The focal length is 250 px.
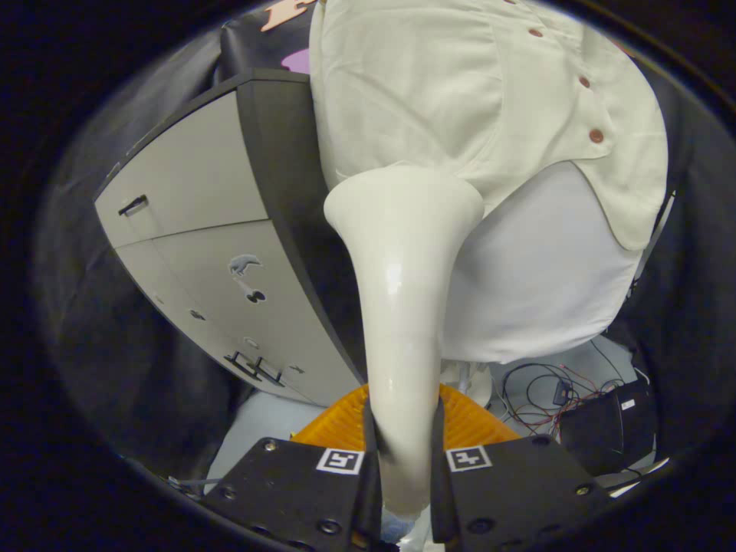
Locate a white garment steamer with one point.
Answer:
(403, 291)

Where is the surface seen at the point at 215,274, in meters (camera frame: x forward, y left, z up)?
(0.283, 0.200, 0.004)

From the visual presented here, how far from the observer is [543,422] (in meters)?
0.638

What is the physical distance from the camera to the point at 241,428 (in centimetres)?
77.4

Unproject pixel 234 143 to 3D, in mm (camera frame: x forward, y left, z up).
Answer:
(151, 111, 119)

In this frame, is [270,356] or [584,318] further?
[270,356]

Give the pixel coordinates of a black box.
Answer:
[602, 426]

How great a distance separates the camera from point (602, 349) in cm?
78.6

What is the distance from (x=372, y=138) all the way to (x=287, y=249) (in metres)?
0.135

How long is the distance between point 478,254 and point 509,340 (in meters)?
0.136

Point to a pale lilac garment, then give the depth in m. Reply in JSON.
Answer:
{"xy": [540, 284], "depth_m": 0.220}

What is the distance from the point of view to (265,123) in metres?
0.151

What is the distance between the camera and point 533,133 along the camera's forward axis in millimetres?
141

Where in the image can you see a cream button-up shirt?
[448, 93]

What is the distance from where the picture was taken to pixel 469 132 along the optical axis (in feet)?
0.527

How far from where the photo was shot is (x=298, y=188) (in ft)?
0.715

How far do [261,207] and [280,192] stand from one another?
0.022 metres

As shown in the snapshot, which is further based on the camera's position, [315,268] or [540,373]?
[540,373]

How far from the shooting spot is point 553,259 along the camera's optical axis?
8.02 inches

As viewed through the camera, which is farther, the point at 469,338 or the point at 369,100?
the point at 469,338

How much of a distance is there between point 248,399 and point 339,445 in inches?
43.68
